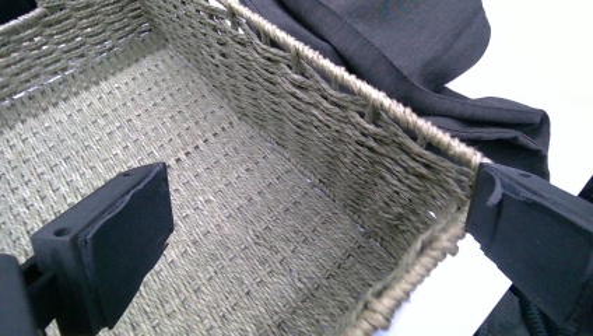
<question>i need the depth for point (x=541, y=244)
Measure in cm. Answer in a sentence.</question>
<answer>Point (x=541, y=244) lies at roughly 6.6 centimeters from the camera.</answer>
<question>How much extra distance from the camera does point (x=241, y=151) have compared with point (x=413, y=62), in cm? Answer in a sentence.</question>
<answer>From the viewpoint, point (x=241, y=151) is farther than point (x=413, y=62) by approximately 7.9 centimeters.</answer>
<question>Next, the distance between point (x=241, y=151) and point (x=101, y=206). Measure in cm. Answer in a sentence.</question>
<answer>Taking depth into account, point (x=241, y=151) and point (x=101, y=206) are 19.5 centimeters apart.</answer>
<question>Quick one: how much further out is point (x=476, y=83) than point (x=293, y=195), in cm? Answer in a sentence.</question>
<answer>Subtracting the depth of point (x=293, y=195) from that of point (x=476, y=83) gives 5.2 centimeters.</answer>
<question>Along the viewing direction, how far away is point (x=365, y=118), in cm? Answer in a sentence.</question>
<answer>Looking through the camera, point (x=365, y=118) is about 14.0 centimeters away.</answer>
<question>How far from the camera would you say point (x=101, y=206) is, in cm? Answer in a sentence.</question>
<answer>From the lens, point (x=101, y=206) is about 6.7 centimeters away.</answer>
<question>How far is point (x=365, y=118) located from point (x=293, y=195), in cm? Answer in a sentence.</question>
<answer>Between point (x=365, y=118) and point (x=293, y=195), the distance is 11.0 centimeters.</answer>
